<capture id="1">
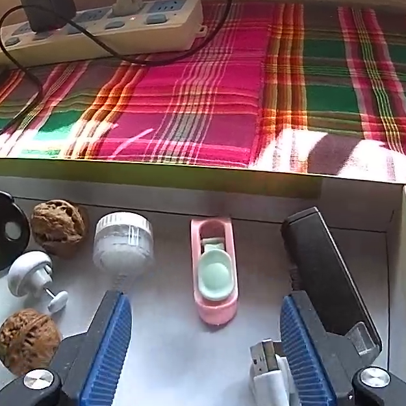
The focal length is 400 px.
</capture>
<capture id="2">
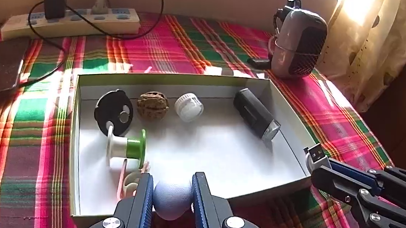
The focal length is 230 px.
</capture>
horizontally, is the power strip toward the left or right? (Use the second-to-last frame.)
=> Left
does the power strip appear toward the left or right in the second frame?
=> Left
